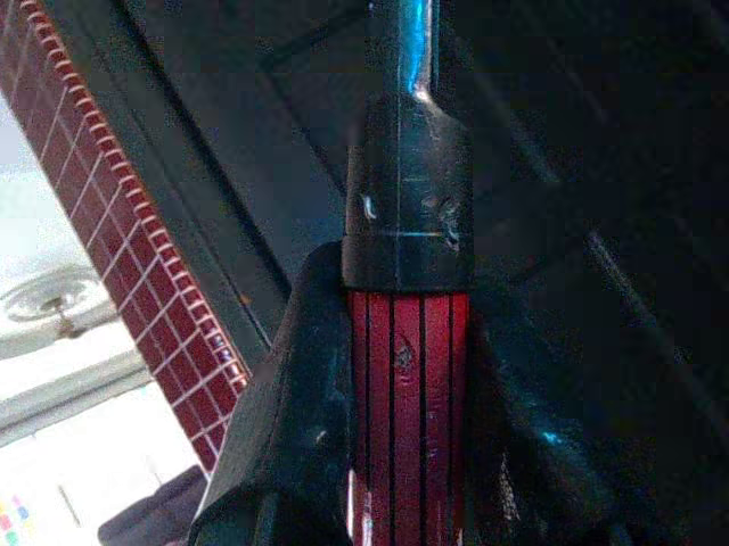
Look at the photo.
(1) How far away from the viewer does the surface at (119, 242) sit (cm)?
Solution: Roughly 60.2 centimetres.
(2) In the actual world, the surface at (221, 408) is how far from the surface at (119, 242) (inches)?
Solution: Best guess: 10.0 inches.
